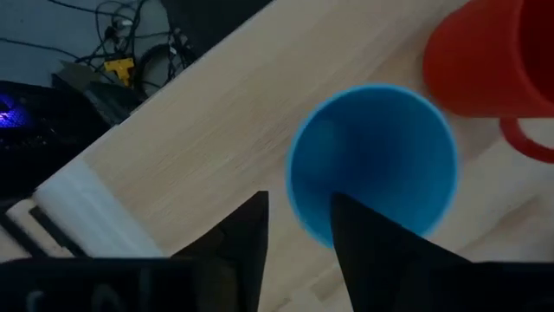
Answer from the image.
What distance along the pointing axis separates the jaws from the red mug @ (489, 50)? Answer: 6cm
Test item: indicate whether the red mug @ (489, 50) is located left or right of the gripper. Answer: right
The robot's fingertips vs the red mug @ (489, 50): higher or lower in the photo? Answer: lower
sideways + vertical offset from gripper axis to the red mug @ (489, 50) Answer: right by 10cm and up by 6cm
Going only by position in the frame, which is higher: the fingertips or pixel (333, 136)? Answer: pixel (333, 136)
